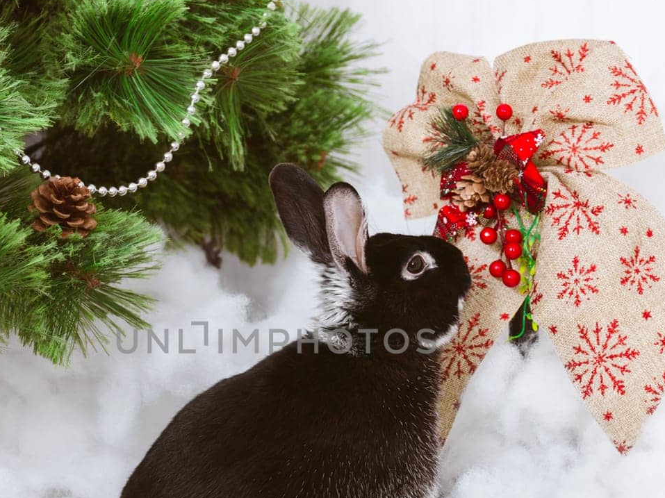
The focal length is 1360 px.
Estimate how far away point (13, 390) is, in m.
1.060
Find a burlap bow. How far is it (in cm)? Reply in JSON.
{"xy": [584, 230], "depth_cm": 88.8}
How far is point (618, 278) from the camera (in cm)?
88.6
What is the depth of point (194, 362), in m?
1.060
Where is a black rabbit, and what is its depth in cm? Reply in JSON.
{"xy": [305, 424], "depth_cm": 87.0}
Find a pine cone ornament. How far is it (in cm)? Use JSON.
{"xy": [62, 206], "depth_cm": 89.8}
